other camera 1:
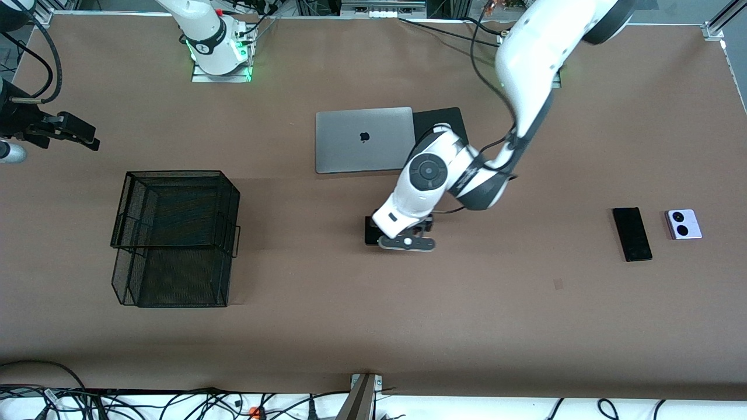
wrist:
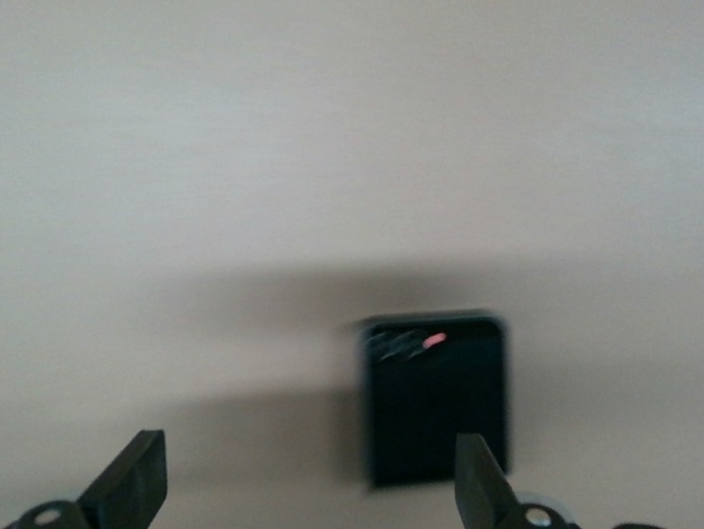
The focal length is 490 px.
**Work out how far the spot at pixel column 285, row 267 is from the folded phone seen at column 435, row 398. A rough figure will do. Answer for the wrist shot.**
0.09 m

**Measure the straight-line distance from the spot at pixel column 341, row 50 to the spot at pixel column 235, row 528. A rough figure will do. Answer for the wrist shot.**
0.24 m

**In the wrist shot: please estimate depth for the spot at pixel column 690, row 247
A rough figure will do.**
0.26 m

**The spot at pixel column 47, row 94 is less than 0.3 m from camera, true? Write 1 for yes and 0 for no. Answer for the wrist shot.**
1

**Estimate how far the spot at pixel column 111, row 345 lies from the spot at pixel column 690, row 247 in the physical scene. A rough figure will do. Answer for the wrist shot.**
0.30 m

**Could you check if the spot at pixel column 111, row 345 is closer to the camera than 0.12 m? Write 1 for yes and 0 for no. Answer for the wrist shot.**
0

